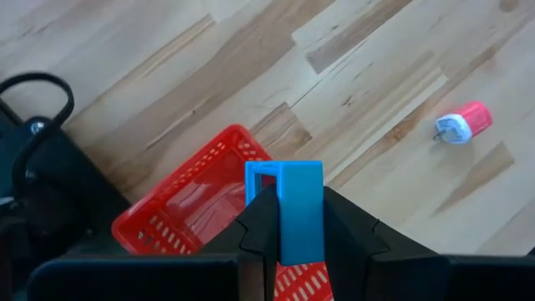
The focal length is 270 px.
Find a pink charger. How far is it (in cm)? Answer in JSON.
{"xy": [461, 124], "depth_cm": 25.3}
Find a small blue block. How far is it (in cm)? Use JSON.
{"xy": [298, 175], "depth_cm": 8.9}
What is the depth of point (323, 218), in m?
0.085
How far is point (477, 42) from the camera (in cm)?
28.4
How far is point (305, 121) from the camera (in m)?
0.254
